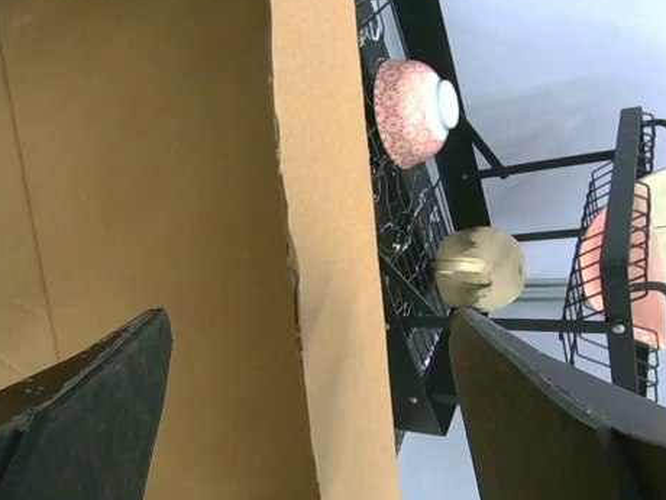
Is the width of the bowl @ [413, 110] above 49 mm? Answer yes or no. yes
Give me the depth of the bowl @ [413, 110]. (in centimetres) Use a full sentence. From where the picture was taken, the bowl @ [413, 110] is about 56.4 cm away.
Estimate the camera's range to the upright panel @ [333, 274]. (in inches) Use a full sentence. From the viewpoint of this photo, the upright panel @ [333, 274] is 6.7 in away.
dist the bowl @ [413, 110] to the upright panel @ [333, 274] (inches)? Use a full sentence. The actual distance between the bowl @ [413, 110] and the upright panel @ [333, 274] is close to 17.0 in.
